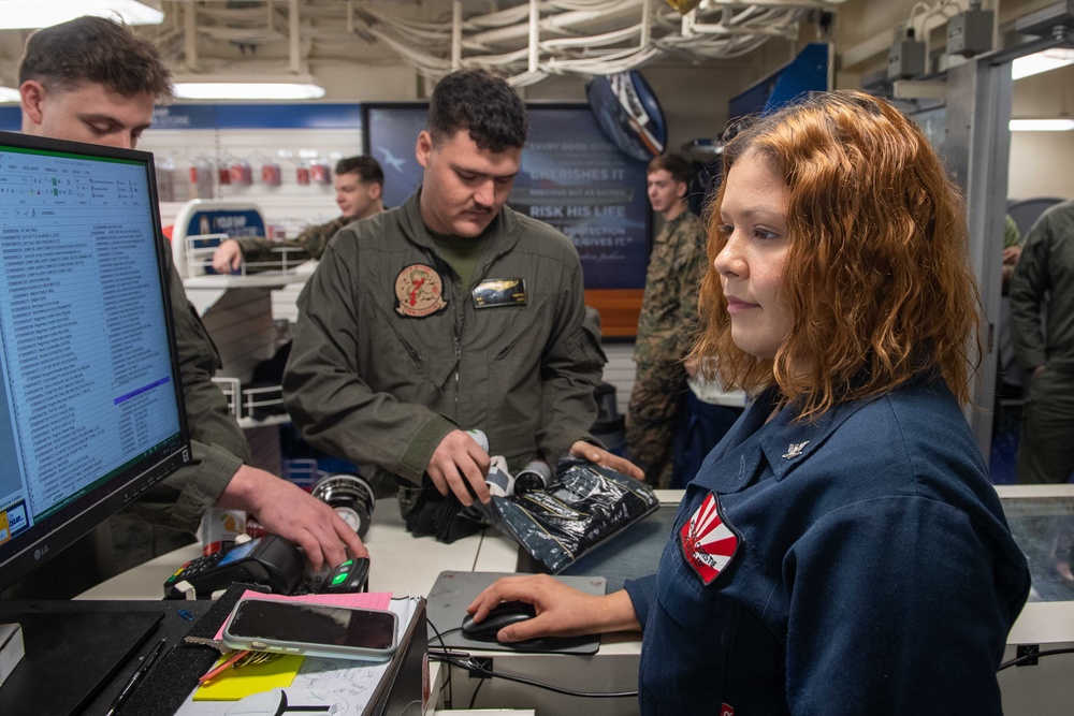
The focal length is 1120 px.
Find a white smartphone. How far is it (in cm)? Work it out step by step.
Location: (311, 630)
Edges: (228, 624), (395, 634)
Size in the image = sqrt((395 - 228)**2 + (634 - 624)**2) = 167 px
True size ~ 13.9 cm
Depth = focal length * true size / size in the image = 1120 * 13.9 / 167 = 93.2 cm
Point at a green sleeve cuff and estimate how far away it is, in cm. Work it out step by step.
Location: (201, 484)
Edges: (176, 528), (221, 448)
Size in the image = sqrt((221 - 176)**2 + (528 - 448)**2) = 92 px
True size ~ 10.3 cm
Depth = focal length * true size / size in the image = 1120 * 10.3 / 92 = 125.4 cm
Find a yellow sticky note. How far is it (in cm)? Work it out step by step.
Location: (250, 680)
Edges: (194, 696), (301, 665)
Size in the image = sqrt((301 - 194)**2 + (696 - 665)**2) = 111 px
True size ~ 8.9 cm
Depth = focal length * true size / size in the image = 1120 * 8.9 / 111 = 89.8 cm
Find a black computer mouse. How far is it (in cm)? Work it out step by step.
Location: (497, 620)
Edges: (463, 634), (533, 605)
Size in the image = sqrt((533 - 463)**2 + (634 - 605)**2) = 76 px
True size ~ 7.9 cm
Depth = focal length * true size / size in the image = 1120 * 7.9 / 76 = 116.4 cm
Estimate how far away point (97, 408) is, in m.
0.983
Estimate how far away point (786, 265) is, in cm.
91.9
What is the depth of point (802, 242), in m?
0.907
